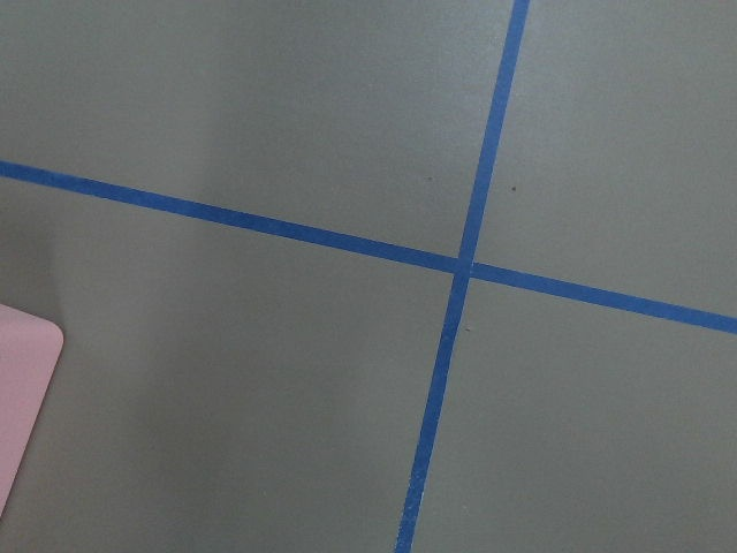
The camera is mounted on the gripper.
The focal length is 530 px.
Is the spot at (x=674, y=214) in excess of 0.6 metres from the lens? (Y/N)
Answer:
N
does the camera sit more than 0.57 metres from the spot at (x=665, y=63)
(Y/N)
Answer:
N
For the log: distance between the spot at (x=119, y=459) and the spot at (x=546, y=313) (m)?
Answer:
approx. 0.287 metres
the camera and the spot at (x=137, y=373) more than 0.6 metres apart? (Y/N)
Answer:
N
camera to the spot at (x=119, y=459) distance pls
I need it in m.
Answer:
approx. 0.336 metres
What is the depth value of the spot at (x=546, y=313) (m)?
Answer:
approx. 0.341 metres
